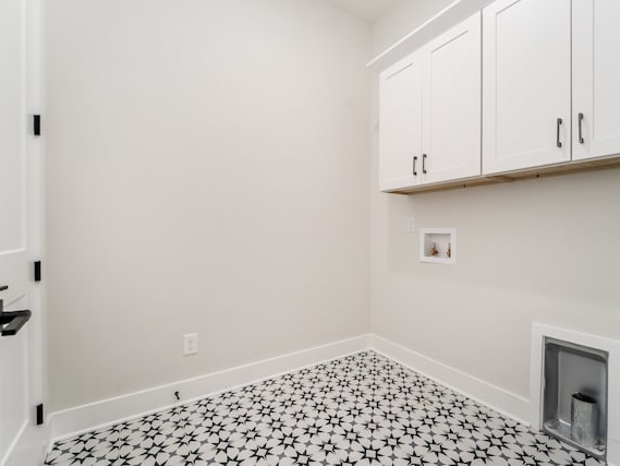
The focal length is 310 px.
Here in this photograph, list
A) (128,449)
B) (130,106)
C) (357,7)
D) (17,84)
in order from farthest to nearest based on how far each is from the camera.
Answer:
(357,7) → (130,106) → (128,449) → (17,84)

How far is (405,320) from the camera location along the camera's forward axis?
2.52m

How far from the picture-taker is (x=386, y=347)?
2.68 meters

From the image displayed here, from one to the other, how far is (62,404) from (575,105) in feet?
9.68

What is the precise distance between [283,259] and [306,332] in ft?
2.12

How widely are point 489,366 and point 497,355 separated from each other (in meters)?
0.10

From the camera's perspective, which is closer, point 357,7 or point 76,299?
point 76,299

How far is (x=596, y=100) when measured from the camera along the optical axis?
1258 millimetres

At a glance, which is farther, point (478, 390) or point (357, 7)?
point (357, 7)

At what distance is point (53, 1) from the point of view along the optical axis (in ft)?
5.51

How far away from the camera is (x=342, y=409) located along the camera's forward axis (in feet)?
6.13

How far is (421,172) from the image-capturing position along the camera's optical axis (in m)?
2.04

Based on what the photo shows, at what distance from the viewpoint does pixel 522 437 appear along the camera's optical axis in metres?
1.60

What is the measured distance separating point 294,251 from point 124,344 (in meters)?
1.26

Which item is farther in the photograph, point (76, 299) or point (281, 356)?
point (281, 356)

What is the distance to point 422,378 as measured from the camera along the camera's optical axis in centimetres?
227

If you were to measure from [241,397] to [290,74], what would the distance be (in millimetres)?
2383

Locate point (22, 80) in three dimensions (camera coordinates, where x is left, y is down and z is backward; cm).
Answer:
(122, -65, -135)

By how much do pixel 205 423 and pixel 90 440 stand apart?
0.57 metres

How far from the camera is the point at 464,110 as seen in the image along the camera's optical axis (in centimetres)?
178

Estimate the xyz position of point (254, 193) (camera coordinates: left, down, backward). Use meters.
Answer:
(0.40, -0.29, -2.28)

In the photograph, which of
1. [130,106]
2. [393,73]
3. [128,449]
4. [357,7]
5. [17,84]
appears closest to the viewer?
[17,84]

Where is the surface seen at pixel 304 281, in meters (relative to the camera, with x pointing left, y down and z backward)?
(0.04, 0.39, -2.52)
